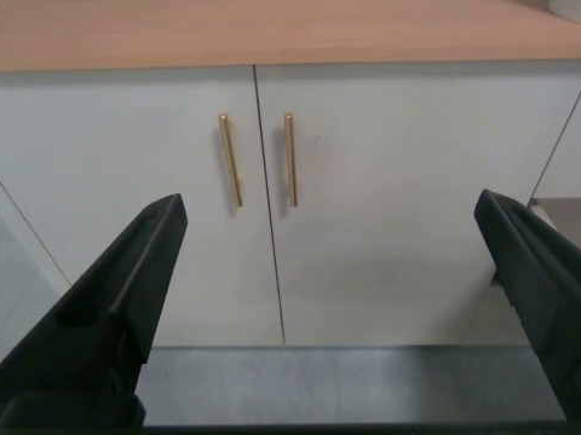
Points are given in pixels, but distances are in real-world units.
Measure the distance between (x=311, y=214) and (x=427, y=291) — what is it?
329mm

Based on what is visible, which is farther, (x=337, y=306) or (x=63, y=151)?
(x=337, y=306)

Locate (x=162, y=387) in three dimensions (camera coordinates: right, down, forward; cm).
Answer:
(-32.7, 43.5, 100.5)

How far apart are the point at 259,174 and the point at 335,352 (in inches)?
25.90

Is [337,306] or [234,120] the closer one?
[234,120]

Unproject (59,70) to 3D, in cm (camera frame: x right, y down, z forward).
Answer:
(-28.0, -17.9, 48.3)

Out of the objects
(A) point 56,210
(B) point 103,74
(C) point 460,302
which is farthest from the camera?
(C) point 460,302

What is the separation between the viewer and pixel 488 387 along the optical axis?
966mm

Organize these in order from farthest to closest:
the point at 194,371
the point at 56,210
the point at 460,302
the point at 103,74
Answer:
1. the point at 194,371
2. the point at 460,302
3. the point at 56,210
4. the point at 103,74

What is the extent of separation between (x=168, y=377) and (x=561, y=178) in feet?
3.222

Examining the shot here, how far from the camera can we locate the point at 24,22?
0.573 meters

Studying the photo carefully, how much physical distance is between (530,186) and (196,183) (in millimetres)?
521

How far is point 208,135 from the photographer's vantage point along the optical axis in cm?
54.6

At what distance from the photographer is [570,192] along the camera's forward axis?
0.610 m

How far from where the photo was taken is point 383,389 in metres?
0.979

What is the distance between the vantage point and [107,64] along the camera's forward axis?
47.2cm

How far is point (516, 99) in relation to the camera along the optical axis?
1.642ft

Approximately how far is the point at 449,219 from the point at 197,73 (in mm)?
453

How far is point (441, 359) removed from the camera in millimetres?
1027

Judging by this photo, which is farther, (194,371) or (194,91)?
(194,371)

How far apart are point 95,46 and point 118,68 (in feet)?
0.151

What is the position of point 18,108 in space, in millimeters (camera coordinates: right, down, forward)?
(-353, -142, 518)

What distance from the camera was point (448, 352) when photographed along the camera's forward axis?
1040 millimetres
